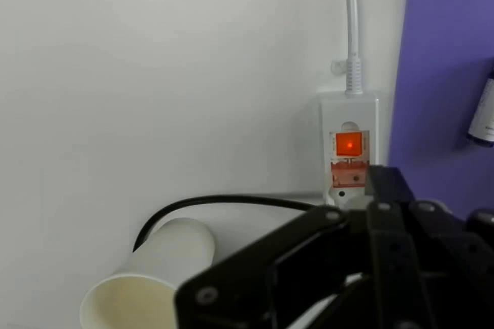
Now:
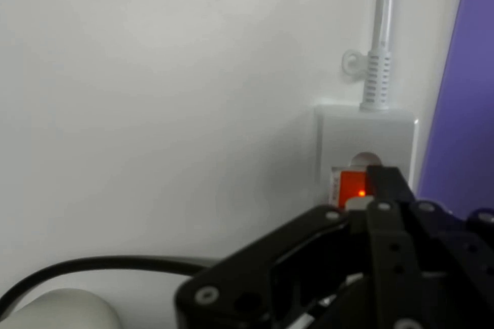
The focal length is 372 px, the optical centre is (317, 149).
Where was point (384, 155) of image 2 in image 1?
[360, 123]
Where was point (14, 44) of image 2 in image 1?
[133, 76]
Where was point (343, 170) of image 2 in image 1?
[337, 132]
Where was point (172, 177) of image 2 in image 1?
[234, 146]
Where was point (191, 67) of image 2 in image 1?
[238, 78]
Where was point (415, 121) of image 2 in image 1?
[376, 100]
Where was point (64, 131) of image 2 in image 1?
[167, 124]
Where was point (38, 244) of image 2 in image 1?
[159, 194]
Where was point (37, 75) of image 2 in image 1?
[148, 93]
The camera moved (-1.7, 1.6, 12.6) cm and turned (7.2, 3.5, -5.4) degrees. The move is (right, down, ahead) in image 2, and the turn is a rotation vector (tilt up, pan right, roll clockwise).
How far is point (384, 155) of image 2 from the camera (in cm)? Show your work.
Match in image 1: (360, 123)
Lens distortion: small
Without the rotation = (360, 123) rotated by (-7.2, -3.5, 5.4) degrees = (337, 173)
Parallax in x = 337 - 384 = -47 px
Pixels from centre = 337 - 317 = 20 px
Depth = (focal length × move right - pixels from centre × move ahead) / parallax = (372 × (-1.7) - 20 × 12.6) / (-47) = (-632.4 - 252) / (-47) = -884.4 / (-47) = 18.8 cm
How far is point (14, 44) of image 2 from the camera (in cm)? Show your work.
Match in image 1: (133, 76)
Lens distortion: small
Without the rotation = (133, 76) rotated by (-7.2, -3.5, 5.4) degrees = (114, 104)
Parallax in x = 114 - 14 = 100 px
Pixels from centre = 114 - 317 = -203 px
Depth = (focal length × move right - pixels from centre × move ahead) / parallax = (372 × (-1.7) - (-203) × 12.6) / 100 = (-632.4 - (-2557.8)) / 100 = 1925.4 / 100 = 19.3 cm
